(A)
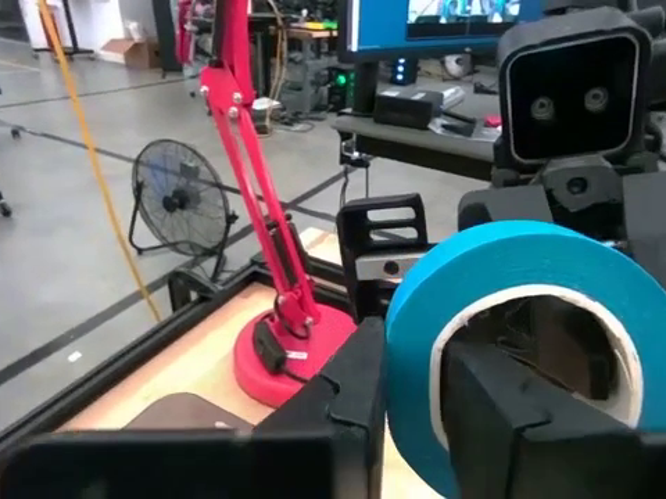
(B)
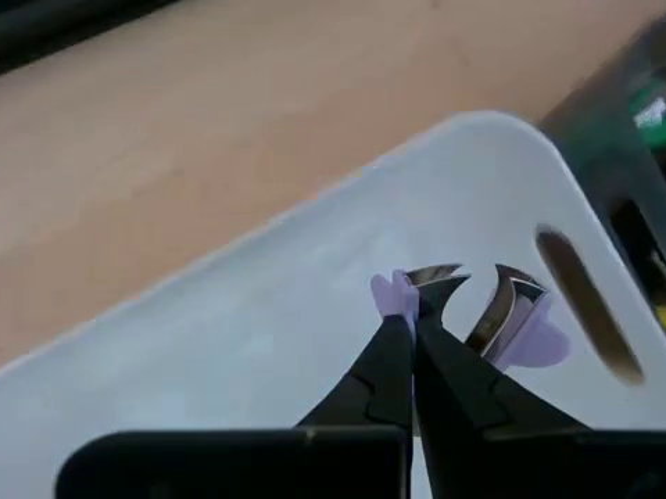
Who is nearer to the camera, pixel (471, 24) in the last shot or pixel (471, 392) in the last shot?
pixel (471, 392) in the last shot
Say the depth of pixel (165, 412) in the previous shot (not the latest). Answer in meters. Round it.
~0.3m
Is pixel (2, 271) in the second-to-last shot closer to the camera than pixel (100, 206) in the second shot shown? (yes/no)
no
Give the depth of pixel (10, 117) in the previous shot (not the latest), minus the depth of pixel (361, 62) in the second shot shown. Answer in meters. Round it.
4.2m
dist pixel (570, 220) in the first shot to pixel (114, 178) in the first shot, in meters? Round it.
~3.5m
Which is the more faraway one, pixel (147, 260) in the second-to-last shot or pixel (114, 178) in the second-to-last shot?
pixel (114, 178) in the second-to-last shot
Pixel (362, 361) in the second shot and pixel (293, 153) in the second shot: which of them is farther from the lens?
pixel (293, 153) in the second shot
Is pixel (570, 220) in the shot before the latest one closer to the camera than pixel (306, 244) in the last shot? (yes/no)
yes
